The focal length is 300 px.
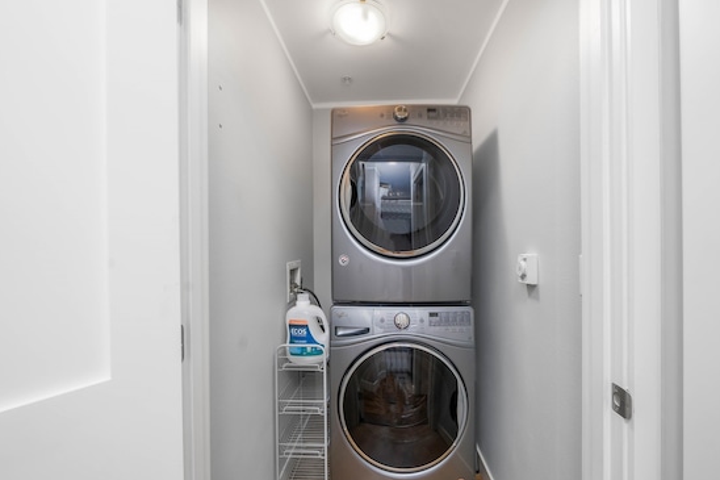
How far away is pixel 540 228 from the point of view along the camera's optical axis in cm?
104

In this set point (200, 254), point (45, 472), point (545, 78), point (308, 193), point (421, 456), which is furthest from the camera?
point (308, 193)

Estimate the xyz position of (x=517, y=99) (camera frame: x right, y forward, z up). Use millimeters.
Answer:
(652, 1228, 578)

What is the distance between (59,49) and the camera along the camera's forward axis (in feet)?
1.60

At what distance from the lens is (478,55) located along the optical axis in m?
1.71

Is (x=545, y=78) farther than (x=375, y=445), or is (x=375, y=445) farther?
(x=375, y=445)

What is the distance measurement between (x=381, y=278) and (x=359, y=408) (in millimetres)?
611

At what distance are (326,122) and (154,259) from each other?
6.86 ft

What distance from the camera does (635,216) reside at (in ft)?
1.87

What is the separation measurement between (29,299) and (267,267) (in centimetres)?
95

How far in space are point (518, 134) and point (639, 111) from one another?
69 cm

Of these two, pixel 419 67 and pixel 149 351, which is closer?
pixel 149 351

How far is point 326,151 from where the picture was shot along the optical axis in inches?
95.9

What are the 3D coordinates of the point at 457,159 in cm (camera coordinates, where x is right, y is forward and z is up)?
(47, 143, 38)

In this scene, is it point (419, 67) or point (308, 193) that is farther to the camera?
point (308, 193)

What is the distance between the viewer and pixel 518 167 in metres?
1.22

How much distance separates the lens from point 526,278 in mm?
1093

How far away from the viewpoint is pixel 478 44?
1631 millimetres

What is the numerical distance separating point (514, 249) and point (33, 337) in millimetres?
1385

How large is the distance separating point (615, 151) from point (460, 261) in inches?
34.0

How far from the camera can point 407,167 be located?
1477mm

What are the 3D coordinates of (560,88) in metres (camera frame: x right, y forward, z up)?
(0.62, 0.92, 0.47)

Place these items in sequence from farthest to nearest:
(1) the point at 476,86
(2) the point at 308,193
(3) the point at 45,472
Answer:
(2) the point at 308,193
(1) the point at 476,86
(3) the point at 45,472
